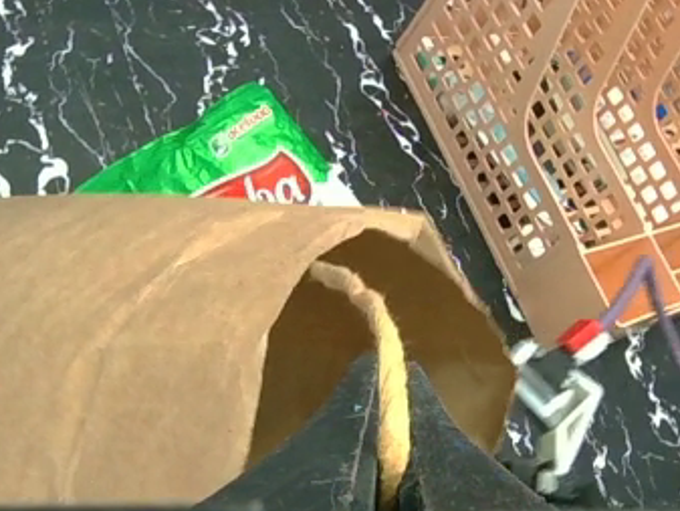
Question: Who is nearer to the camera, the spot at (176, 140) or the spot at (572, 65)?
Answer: the spot at (176, 140)

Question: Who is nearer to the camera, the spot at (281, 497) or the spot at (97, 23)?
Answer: the spot at (281, 497)

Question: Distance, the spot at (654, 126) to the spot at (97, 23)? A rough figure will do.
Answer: 47 centimeters

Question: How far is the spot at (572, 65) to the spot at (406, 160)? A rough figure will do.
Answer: 16 centimeters

